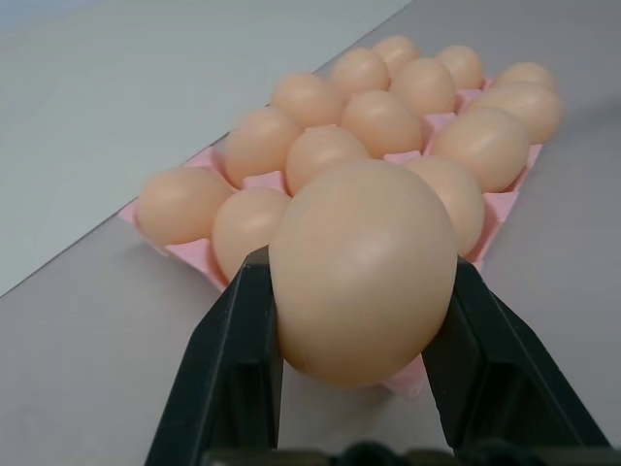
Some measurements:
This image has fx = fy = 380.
**Question:** Which of the two, the spot at (113, 250) or the spot at (423, 161), is further from the camera?
**Answer:** The spot at (113, 250).

**Question:** Is the spot at (500, 169) at a shallower depth than the spot at (4, 435)? True or false?
**Answer:** False.

**Question:** What's the range from the camera to the spot at (322, 302)?
**Answer:** 66 mm.

**Question:** Report the point-to-point distance between the spot at (322, 302) and the spot at (423, 161).
**Answer:** 96 mm.

